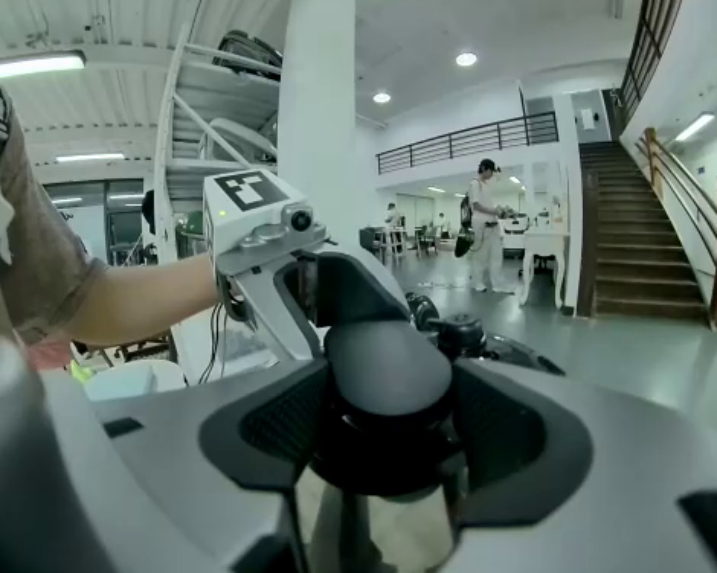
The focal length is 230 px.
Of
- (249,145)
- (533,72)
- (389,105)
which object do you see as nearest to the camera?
(249,145)

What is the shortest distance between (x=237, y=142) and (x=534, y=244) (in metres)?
2.55

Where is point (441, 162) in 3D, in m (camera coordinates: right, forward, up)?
(2.339, 5.636, 3.526)

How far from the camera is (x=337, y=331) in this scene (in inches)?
5.79

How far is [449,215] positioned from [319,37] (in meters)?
6.62

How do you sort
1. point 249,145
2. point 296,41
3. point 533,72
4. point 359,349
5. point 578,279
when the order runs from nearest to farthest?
point 359,349 < point 296,41 < point 249,145 < point 578,279 < point 533,72

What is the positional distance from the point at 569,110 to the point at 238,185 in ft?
8.55

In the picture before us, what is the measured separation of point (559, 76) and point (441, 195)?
489.5cm

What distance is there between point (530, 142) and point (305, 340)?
686.6 centimetres

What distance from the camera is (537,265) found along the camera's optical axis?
9.418 ft

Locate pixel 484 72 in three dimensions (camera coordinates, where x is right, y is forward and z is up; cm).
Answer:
(323.0, 387.7, 561.9)

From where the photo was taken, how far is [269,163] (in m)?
0.99

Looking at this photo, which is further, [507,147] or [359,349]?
[507,147]

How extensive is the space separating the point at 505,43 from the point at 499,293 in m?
5.76

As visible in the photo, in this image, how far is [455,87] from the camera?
4.66m

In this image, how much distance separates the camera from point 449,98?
4992 mm

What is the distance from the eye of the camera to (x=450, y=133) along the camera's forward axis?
5.25 m

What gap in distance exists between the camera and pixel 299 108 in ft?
2.23

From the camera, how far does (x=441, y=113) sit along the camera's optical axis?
529.1cm

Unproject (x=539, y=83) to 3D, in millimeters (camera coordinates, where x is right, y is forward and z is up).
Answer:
(4697, 3422, 5254)

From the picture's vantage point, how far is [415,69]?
14.122 feet

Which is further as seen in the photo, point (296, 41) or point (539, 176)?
point (539, 176)

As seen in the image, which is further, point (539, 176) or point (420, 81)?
point (420, 81)
